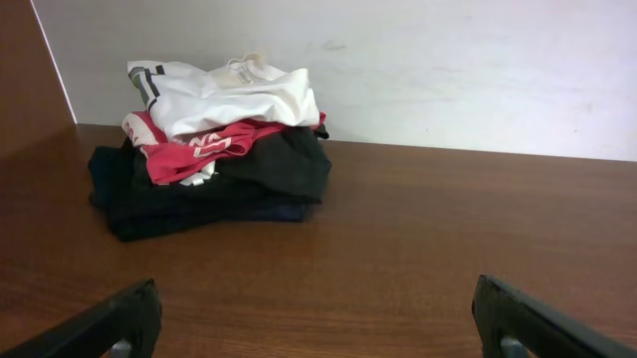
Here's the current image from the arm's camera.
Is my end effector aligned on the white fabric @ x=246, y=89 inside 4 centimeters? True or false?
false
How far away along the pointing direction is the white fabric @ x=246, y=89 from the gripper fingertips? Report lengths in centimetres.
33.1
